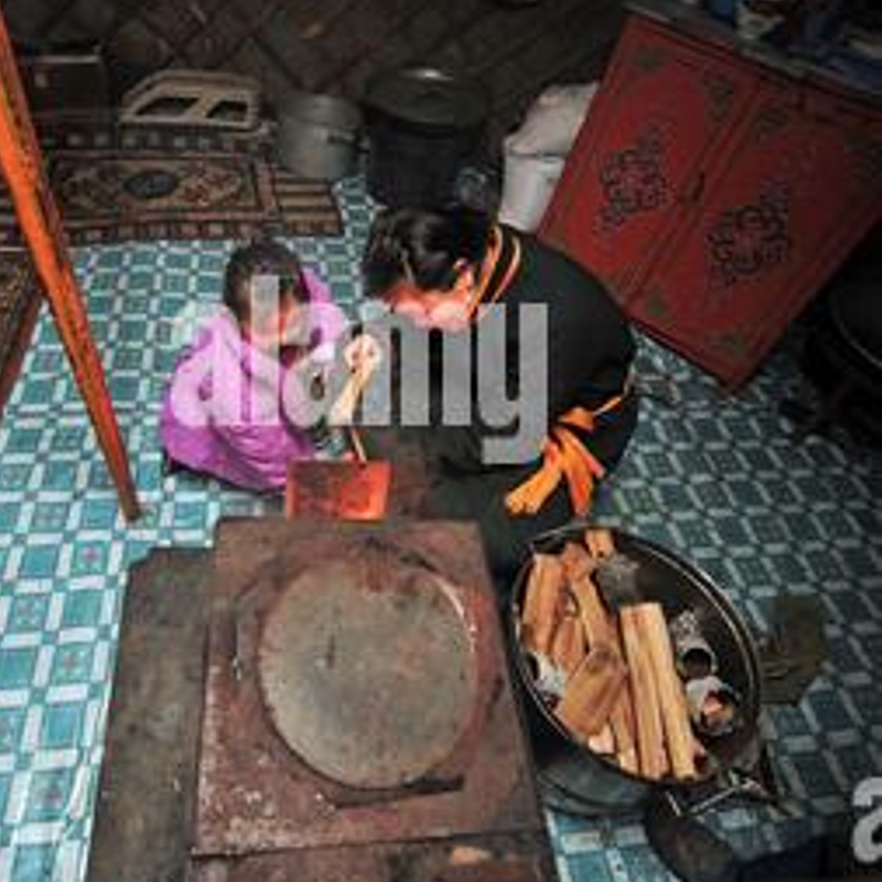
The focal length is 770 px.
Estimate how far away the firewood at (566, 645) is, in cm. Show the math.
Edges: (568, 613), (566, 679)
True size ≈ 19.6 cm
Size in the image = sqrt((568 - 566)^2 + (679 - 613)^2) = 66 px
Distance = focal length * true size / size in the image = 770 * 19.6 / 66 = 228.7 cm
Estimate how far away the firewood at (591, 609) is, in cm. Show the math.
Edges: (583, 573), (605, 652)
True size ≈ 25.0 cm
Size in the image = sqrt((605 - 583)^2 + (652 - 573)^2) = 82 px
Distance = focal length * true size / size in the image = 770 * 25.0 / 82 = 234.8 cm
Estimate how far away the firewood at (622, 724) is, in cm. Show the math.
Edges: (622, 677), (635, 773)
True size ≈ 27.5 cm
Size in the image = sqrt((635 - 622)^2 + (773 - 677)^2) = 97 px
Distance = focal length * true size / size in the image = 770 * 27.5 / 97 = 218.3 cm
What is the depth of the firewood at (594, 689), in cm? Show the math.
Edges: (615, 653), (576, 739)
True size ≈ 26.3 cm
Size in the image = sqrt((615 - 576)^2 + (739 - 653)^2) = 94 px
Distance = focal length * true size / size in the image = 770 * 26.3 / 94 = 215.4 cm
